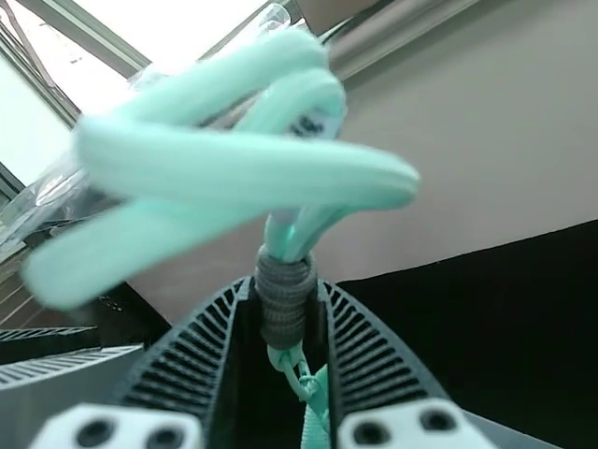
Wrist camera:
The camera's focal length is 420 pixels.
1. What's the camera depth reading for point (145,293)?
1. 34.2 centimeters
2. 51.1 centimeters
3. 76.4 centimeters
3
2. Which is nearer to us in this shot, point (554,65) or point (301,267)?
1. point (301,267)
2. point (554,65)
1
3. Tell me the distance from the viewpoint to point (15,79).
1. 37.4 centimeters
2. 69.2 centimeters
2
